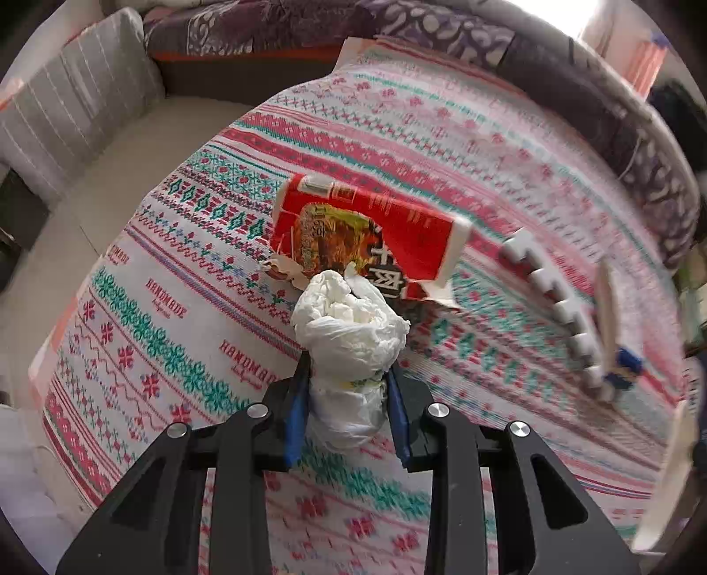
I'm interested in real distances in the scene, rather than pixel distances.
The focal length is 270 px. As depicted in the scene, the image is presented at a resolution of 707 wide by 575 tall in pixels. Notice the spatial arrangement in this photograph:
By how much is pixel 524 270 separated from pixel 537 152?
153 mm

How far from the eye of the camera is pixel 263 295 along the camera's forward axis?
0.480ft

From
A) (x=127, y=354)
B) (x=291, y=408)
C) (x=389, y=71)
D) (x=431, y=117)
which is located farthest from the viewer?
(x=389, y=71)

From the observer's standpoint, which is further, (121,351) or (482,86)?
(482,86)

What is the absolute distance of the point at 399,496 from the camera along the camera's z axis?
11.2 cm

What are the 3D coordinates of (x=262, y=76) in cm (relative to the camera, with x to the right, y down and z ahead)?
(-21.7, -54.6, 49.8)

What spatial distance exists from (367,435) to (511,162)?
243 millimetres

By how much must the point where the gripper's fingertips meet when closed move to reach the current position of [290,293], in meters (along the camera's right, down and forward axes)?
(-0.031, -0.035, 0.017)

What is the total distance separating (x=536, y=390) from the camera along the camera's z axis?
0.133 metres

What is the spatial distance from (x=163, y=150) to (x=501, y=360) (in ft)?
2.960

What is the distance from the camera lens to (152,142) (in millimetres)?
605

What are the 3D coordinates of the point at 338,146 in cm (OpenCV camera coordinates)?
(-0.8, -11.5, 19.1)

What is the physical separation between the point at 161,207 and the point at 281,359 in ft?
0.483

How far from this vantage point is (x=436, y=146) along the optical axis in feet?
0.638

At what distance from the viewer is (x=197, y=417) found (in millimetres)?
120

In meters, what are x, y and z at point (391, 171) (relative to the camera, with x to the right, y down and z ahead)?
(0.031, -0.088, 0.183)

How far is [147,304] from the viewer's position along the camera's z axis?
0.139m

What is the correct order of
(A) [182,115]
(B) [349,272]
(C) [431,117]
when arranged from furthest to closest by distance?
(A) [182,115], (C) [431,117], (B) [349,272]

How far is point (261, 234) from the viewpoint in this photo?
0.159 meters

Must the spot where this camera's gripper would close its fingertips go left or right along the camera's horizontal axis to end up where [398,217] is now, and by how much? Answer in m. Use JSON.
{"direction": "right", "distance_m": 0.023}

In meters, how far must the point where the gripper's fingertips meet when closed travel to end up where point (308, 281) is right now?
0.045

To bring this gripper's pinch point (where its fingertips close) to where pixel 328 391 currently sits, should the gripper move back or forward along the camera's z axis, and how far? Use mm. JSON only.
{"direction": "back", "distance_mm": 35}

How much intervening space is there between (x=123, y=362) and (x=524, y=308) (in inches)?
10.34

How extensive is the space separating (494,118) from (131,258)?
14.09 inches

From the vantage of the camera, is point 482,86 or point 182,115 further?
point 182,115

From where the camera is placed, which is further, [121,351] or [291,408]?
[121,351]

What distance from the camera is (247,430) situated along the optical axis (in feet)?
0.214
